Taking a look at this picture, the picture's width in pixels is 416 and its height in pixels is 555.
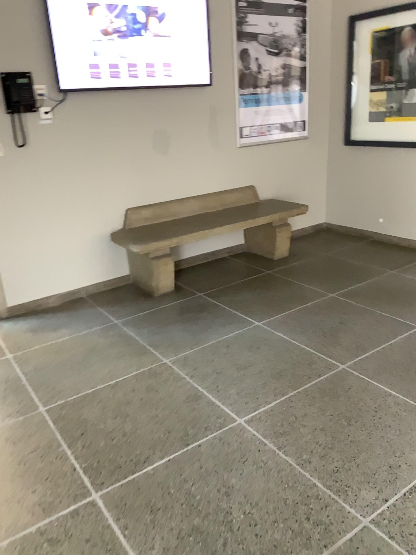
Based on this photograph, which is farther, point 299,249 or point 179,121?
point 299,249

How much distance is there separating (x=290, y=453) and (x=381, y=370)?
78cm

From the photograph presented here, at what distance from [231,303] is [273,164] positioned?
176 centimetres

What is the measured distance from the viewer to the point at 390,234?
14.4 feet

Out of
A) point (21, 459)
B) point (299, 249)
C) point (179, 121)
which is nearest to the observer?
point (21, 459)

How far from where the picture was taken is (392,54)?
394cm

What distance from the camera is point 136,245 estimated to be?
11.3 feet

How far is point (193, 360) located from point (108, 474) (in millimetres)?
902

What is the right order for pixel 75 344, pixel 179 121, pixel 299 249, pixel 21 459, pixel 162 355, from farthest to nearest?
pixel 299 249 > pixel 179 121 > pixel 75 344 > pixel 162 355 > pixel 21 459

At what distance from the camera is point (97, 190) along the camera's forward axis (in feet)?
11.6

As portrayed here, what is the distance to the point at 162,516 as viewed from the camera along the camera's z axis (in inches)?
63.8

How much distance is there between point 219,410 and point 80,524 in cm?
78

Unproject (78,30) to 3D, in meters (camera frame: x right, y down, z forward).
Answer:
(-0.87, -1.61, 3.11)

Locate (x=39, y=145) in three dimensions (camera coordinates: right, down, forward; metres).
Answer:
(-1.16, -0.87, 3.20)

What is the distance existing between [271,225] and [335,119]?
4.66ft

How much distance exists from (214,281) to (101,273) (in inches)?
35.9

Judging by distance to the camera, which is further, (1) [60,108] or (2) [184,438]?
(1) [60,108]

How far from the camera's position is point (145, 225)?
3635 mm

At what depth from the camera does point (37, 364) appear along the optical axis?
2662 millimetres

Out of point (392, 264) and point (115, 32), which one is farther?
point (392, 264)

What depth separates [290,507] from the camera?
5.35ft

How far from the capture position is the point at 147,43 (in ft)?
11.2

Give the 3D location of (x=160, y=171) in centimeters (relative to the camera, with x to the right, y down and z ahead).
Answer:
(-38, -82, 381)
